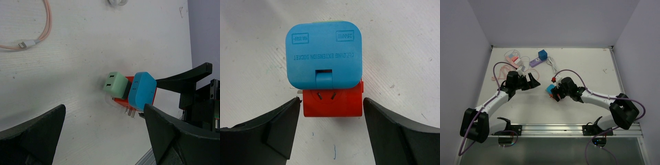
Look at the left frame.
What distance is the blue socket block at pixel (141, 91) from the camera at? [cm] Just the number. 22.4
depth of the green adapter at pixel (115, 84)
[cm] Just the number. 23.7
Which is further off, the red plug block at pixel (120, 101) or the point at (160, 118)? red plug block at pixel (120, 101)
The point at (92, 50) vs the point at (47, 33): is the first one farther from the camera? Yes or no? Yes.
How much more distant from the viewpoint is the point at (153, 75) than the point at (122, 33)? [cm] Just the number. 9.7
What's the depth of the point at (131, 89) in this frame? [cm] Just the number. 23.0
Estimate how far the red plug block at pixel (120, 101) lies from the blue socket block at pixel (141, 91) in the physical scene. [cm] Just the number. 6.5
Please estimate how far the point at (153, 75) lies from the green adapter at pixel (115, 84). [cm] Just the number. 22.3
